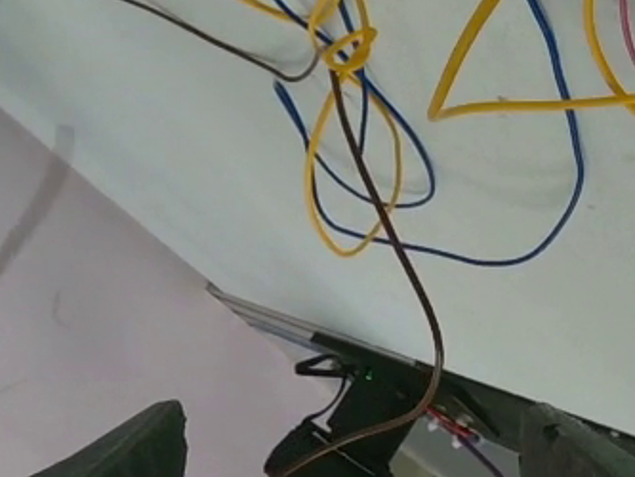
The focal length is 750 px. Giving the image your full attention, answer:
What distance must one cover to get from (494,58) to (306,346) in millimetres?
562

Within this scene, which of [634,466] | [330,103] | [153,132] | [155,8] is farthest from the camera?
[153,132]

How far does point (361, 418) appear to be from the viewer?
0.583m

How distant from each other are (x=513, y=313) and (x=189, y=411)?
593 millimetres

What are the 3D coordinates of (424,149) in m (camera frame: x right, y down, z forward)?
(0.038, -0.031, 0.268)

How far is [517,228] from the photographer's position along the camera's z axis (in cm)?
27.3

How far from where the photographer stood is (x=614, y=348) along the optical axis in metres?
0.308

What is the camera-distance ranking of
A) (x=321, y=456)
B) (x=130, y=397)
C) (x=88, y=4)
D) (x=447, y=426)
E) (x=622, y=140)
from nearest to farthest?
1. (x=622, y=140)
2. (x=88, y=4)
3. (x=321, y=456)
4. (x=447, y=426)
5. (x=130, y=397)

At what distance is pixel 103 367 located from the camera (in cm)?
80.2

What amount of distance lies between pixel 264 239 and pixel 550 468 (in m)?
0.402

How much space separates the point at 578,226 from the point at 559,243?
19 millimetres

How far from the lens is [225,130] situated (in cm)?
37.8

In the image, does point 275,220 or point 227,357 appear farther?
point 227,357

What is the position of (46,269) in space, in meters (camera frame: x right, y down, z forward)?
(-0.270, 0.033, 0.761)

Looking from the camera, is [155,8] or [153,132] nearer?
[155,8]

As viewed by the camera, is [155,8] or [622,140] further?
[155,8]

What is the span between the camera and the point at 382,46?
231 millimetres

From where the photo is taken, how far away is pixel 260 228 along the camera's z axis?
493 millimetres

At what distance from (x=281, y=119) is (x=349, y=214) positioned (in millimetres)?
67

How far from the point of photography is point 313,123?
1.003ft

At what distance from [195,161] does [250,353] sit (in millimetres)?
482

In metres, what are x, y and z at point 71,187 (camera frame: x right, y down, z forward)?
(-0.245, -0.049, 0.767)

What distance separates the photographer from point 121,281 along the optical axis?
0.804 m
